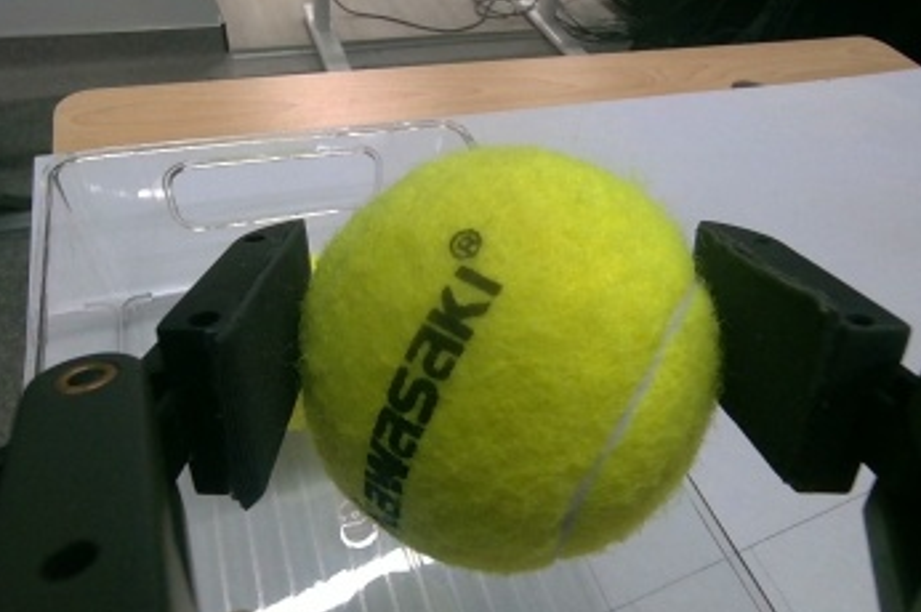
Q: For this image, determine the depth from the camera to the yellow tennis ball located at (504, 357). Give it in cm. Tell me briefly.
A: Approximately 6.1 cm.
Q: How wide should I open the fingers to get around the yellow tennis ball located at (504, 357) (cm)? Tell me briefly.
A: Something like 5.4 cm.
